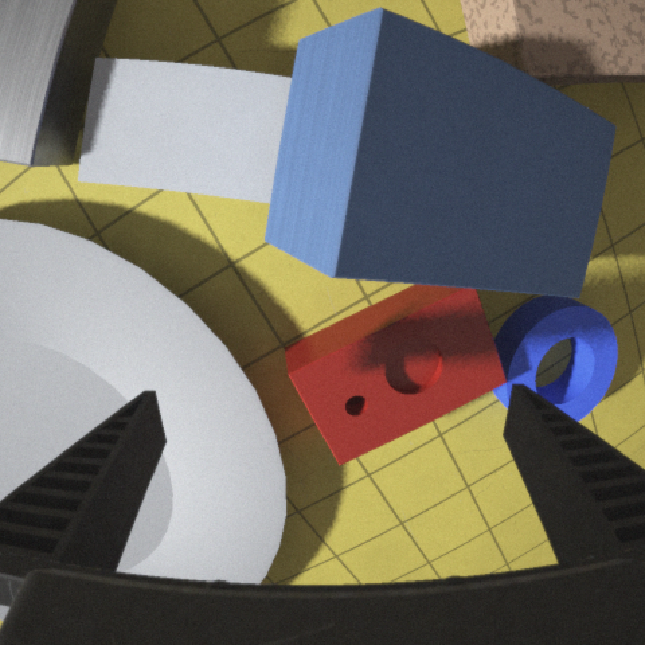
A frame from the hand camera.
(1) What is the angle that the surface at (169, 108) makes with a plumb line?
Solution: 90 degrees
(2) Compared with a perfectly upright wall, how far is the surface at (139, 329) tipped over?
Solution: 81 degrees
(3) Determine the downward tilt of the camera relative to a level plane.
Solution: 71 degrees
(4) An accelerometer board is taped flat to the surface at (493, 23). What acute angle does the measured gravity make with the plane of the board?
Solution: 0 degrees
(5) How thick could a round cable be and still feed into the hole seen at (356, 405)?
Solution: 0.009 metres
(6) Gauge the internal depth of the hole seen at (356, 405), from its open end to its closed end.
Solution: 0.009 metres
